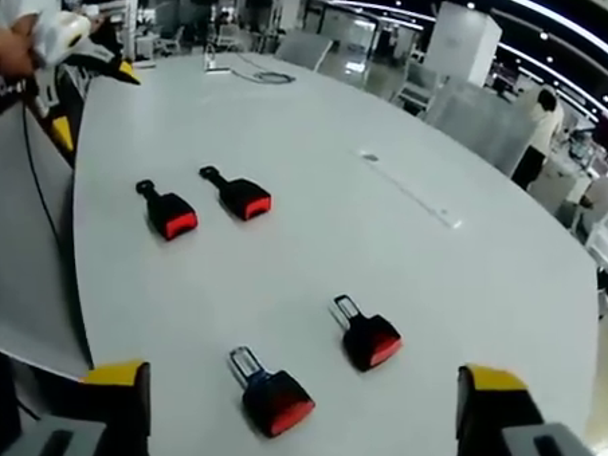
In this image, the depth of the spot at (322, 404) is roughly 22.4 cm.
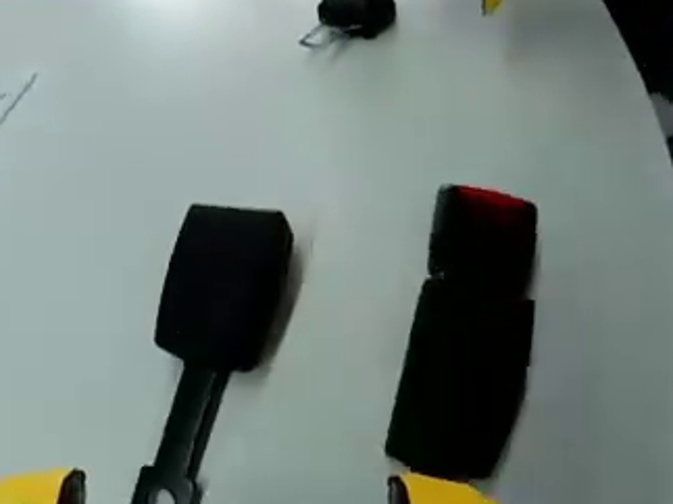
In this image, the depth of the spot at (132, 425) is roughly 18.5 cm.
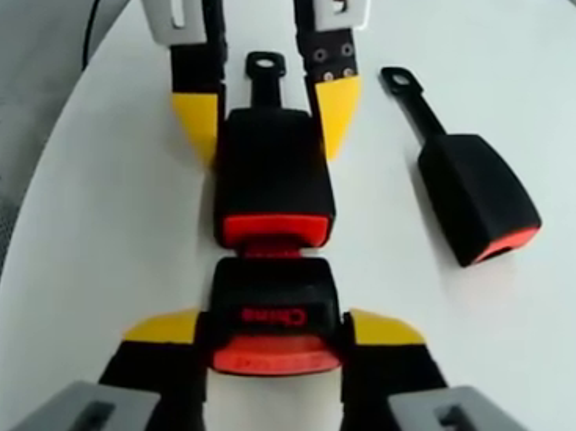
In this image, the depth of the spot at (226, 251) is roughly 15.1 cm.
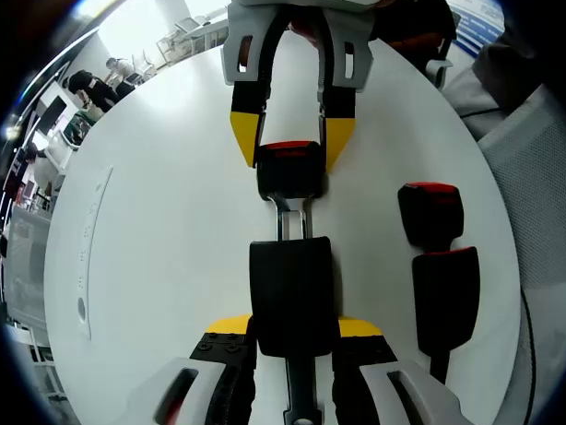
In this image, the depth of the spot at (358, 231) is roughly 13.5 cm.
